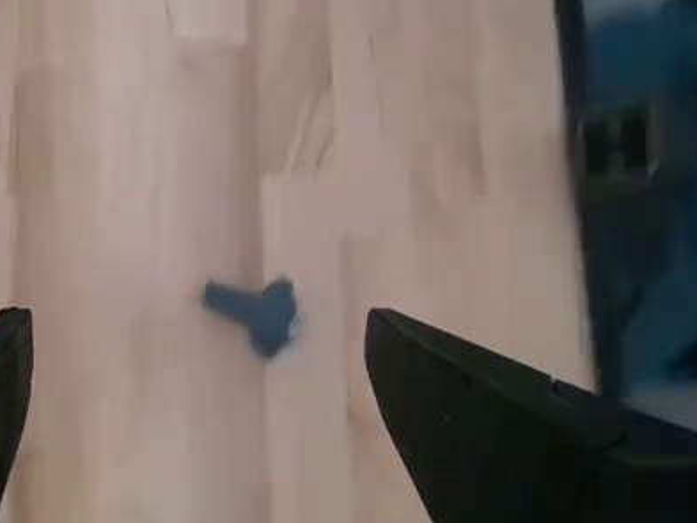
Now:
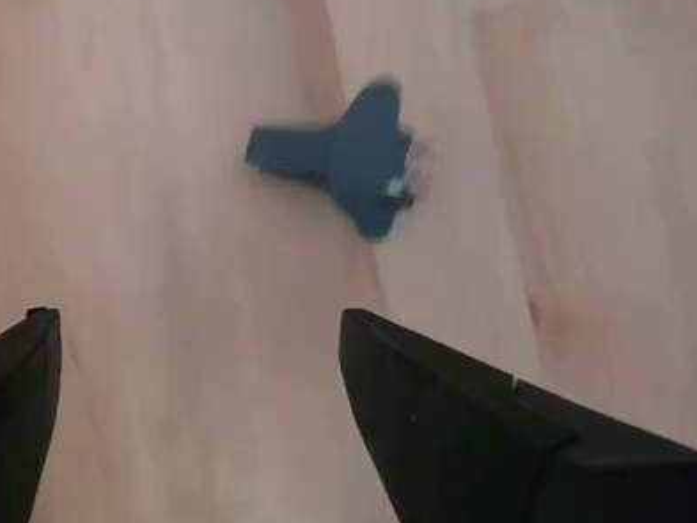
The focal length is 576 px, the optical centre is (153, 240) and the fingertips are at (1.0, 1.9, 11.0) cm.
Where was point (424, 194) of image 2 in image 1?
[299, 338]
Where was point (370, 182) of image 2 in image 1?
[274, 325]
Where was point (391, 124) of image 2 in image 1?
[287, 295]
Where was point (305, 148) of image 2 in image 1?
[237, 301]
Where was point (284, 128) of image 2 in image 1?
[226, 287]
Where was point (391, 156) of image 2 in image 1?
[287, 310]
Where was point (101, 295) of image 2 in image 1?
[90, 372]
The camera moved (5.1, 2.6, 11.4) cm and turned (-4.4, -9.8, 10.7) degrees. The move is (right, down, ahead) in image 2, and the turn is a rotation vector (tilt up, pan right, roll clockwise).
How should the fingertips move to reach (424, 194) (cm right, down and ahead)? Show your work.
In image 1: (299, 338)
Lens distortion: small
With the camera's turn undone = (299, 338) rotated by (4.4, 9.8, -10.7) degrees = (420, 258)
Shift in y = 258 − 194 = 64 px
Pixels from centre = 258 − 240 = 18 px
Depth = (focal length × move down − pixels from centre × move ahead) ÷ shift = (576 × 2.6 − 18 × 11.4) ÷ 64 = (1497.6 − 205.2) ÷ 64 = 1292.4 ÷ 64 = 20.2 cm
Right of the camera = (x − centre x) × depth ÷ focal length = (424 − 153) × 20.2 ÷ 576 = 9.5 cm
Down from the camera = (y − centre y) × depth ÷ focal length = (194 − 240) × 20.2 ÷ 576 = -1.6 cm
Offset = (right, down, depth) − fingertips = (9.5, -1.6, 20.2) − (1.0, 1.9, 11.0) = (8.5, -3.5, 9.2) cm
Is that point where the fingertips would close? no
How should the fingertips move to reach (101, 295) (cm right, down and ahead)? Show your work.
In image 1: (90, 372)
Lens distortion: small
With the camera's turn undone = (90, 372) rotated by (4.4, 9.8, -10.7) degrees = (210, 326)
Shift in x = 210 − 101 = 109 px
Pixels from centre = 210 − 153 = 57 px
Depth = (focal length × move right − pixels from centre × move ahead) ÷ shift = (576 × 5.1 − 57 × 11.4) ÷ 109 = (2937.6 − 649.8) ÷ 109 = 2287.8 ÷ 109 = 21.0 cm
Right of the camera = (x − centre x) × depth ÷ focal length = (101 − 153) × 21.0 ÷ 576 = -1.9 cm
Down from the camera = (y − centre y) × depth ÷ focal length = (295 − 240) × 21.0 ÷ 576 = 2.0 cm
Offset = (right, down, depth) − fingertips = (-1.9, 2.0, 21.0) − (1.0, 1.9, 11.0) = (-2.9, 0.1, 10.0) cm
Is that point where the fingertips would close? no
